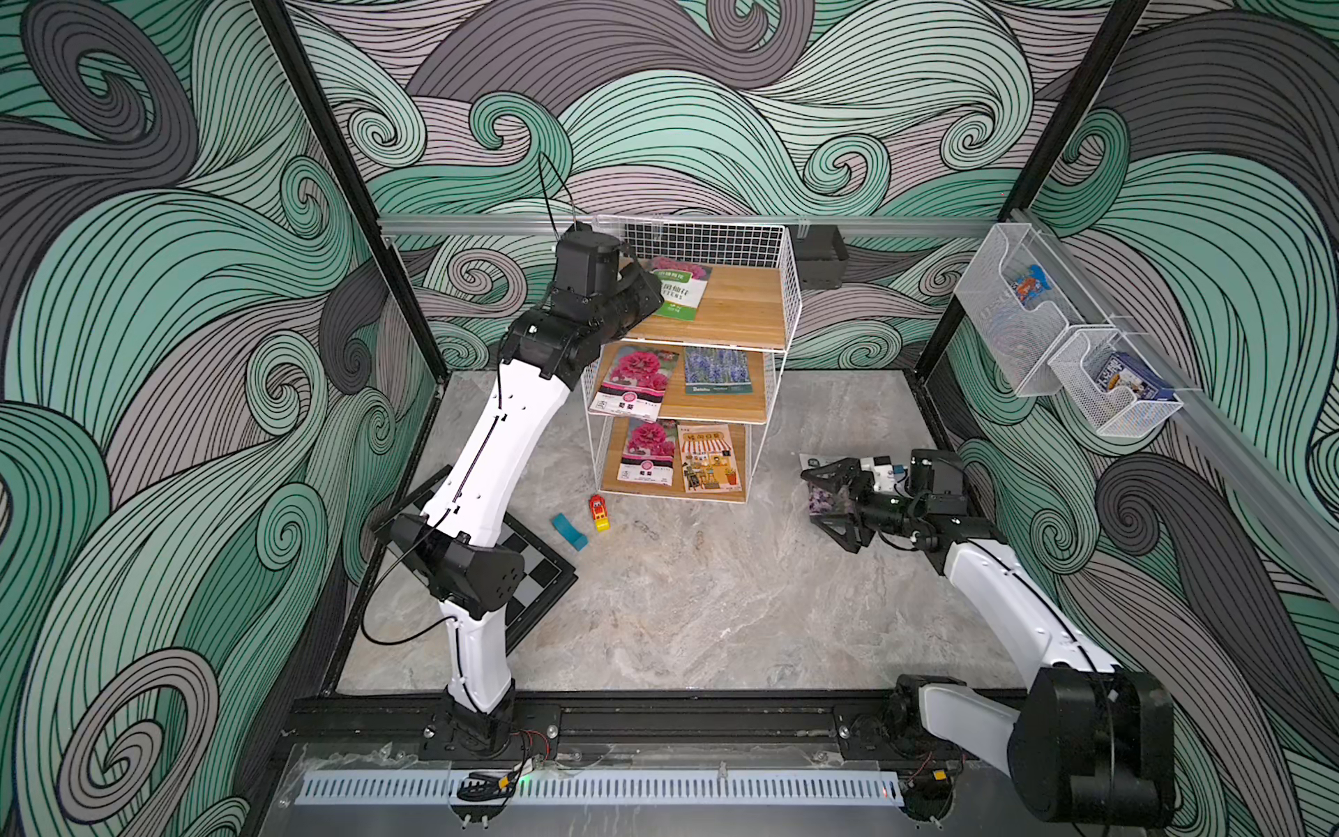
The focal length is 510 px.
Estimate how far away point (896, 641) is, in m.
0.837
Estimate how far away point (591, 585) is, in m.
0.901
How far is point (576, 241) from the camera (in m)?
0.527
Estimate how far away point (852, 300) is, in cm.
112.6
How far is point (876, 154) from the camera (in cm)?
89.0
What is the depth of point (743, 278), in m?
0.801
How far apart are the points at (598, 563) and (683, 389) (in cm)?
35.8
